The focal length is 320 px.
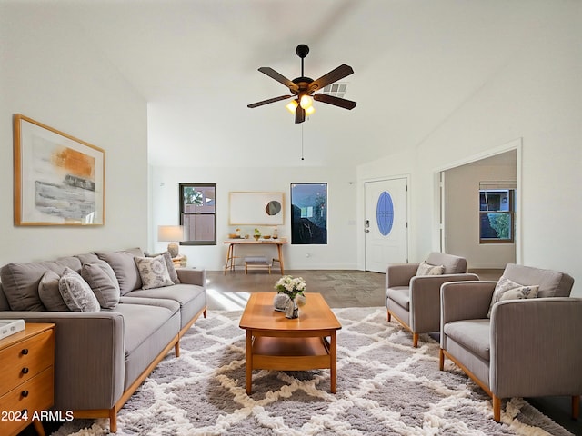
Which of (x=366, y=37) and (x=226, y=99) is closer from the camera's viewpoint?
(x=366, y=37)

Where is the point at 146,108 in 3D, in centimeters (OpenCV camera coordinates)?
(-201, -153, 442)

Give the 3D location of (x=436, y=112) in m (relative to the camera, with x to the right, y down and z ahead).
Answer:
(2.17, -1.59, 4.75)

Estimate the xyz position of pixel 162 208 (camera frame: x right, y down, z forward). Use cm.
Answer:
(-299, -22, 736)

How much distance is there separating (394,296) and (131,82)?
158 inches

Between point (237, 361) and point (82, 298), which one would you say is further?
point (237, 361)

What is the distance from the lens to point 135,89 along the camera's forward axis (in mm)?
4062

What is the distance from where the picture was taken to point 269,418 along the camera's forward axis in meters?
1.88

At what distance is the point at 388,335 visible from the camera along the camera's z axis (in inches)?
127

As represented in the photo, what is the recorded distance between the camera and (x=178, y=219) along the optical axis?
735cm

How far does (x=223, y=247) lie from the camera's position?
24.2ft

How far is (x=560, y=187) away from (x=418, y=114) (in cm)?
248

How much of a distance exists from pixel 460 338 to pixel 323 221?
546 centimetres

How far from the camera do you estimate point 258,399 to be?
6.82ft

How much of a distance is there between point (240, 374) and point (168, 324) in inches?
27.4

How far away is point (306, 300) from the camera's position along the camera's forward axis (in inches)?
117

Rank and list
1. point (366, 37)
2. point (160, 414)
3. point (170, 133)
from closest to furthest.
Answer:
point (160, 414) → point (366, 37) → point (170, 133)

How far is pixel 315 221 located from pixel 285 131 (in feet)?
8.67

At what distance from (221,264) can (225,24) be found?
535 cm

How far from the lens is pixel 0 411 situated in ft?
4.62

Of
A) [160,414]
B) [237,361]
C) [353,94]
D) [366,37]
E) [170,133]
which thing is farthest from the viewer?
[170,133]

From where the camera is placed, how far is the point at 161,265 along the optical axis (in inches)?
134
